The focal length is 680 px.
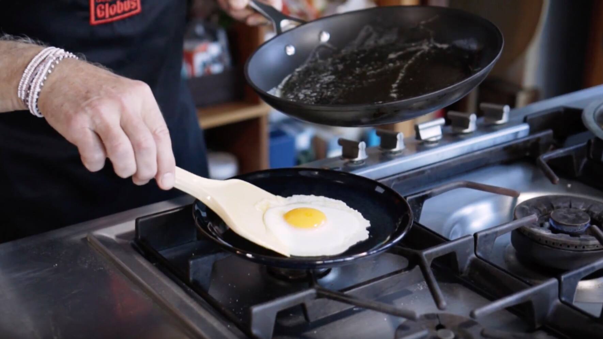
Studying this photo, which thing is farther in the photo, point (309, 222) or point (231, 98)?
point (231, 98)

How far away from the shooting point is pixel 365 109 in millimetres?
789

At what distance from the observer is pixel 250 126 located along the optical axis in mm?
2092

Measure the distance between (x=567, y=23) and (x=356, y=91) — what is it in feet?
5.30

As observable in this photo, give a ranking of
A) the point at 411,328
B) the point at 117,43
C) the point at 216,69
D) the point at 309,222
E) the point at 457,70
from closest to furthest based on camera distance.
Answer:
the point at 411,328 → the point at 309,222 → the point at 457,70 → the point at 117,43 → the point at 216,69

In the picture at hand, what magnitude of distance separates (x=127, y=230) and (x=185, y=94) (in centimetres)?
58

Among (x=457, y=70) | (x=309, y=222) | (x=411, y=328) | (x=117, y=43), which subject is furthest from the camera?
(x=117, y=43)

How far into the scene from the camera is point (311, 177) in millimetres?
879

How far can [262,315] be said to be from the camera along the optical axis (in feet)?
2.05

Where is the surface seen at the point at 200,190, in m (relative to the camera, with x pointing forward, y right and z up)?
(0.80, -0.12, -0.02)

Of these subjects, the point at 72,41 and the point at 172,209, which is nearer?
the point at 172,209

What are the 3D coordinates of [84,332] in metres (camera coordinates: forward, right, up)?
(0.66, -0.21, -0.16)

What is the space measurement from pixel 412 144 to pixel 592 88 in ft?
1.55

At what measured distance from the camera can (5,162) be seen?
1165 millimetres

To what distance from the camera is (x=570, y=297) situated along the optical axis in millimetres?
687

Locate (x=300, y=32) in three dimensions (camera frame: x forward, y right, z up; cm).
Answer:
(105, 0, 21)

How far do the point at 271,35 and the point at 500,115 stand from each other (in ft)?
3.47

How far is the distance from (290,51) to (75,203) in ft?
1.56

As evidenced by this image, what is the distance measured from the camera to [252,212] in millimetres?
791

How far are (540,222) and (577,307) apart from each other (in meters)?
0.18

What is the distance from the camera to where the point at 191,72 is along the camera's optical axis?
1.93 meters

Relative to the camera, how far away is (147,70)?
1.24 m
